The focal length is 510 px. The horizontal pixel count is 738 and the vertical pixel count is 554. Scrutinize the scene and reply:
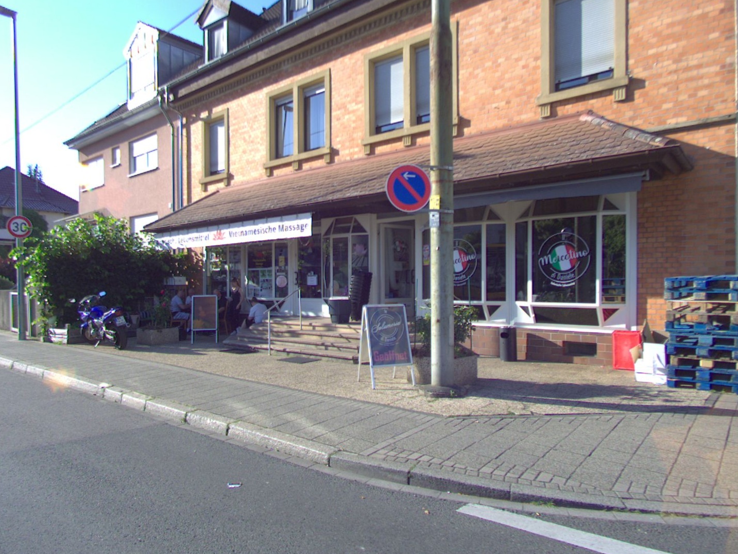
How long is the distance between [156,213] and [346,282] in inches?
366

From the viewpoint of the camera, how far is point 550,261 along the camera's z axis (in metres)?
9.14

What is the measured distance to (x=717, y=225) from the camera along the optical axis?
8.06m

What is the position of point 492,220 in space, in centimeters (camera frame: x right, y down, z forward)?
(227, -103, 988)

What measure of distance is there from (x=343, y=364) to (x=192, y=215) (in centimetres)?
720

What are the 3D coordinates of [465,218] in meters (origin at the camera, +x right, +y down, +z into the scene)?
(1.89, -1.12, 10.48)

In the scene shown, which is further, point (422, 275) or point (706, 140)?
point (422, 275)

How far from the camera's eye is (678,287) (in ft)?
27.4

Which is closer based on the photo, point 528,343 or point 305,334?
point 528,343

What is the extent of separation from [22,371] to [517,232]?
9.79 m

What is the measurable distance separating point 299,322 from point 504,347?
4437 millimetres

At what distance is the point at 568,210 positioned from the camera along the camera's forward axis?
9360 mm

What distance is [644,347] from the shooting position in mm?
8080

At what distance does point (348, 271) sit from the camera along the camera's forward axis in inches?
467

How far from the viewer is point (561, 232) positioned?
29.6 ft

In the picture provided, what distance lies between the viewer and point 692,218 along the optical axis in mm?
8244

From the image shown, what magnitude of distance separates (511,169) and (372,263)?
436cm

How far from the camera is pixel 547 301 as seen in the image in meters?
9.23

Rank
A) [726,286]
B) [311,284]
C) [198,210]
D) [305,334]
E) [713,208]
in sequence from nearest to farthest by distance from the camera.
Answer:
1. [726,286]
2. [713,208]
3. [305,334]
4. [311,284]
5. [198,210]

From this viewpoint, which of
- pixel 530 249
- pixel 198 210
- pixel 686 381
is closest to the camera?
pixel 686 381

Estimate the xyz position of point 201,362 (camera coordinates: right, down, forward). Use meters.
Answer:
(-3.19, 1.57, 9.47)

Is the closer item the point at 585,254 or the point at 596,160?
the point at 596,160

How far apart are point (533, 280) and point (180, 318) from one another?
31.2 ft
